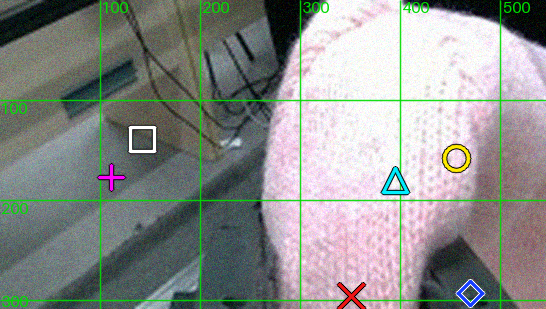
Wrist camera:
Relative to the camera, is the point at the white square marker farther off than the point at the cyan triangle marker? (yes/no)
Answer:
yes
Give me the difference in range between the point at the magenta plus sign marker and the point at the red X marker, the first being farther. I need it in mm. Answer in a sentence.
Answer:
Taking the point at the red X marker as the reference, the point at the magenta plus sign marker is farther away by 1697 mm.
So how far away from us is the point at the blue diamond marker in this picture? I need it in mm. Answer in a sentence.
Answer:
The image puts the point at the blue diamond marker at a depth of 81 mm.
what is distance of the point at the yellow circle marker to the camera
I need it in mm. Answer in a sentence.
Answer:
From the lens, the point at the yellow circle marker is about 93 mm away.
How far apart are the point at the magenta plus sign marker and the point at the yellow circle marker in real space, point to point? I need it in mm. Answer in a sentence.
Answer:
The point at the yellow circle marker lies at a distance from the point at the magenta plus sign marker of about 1771 mm.
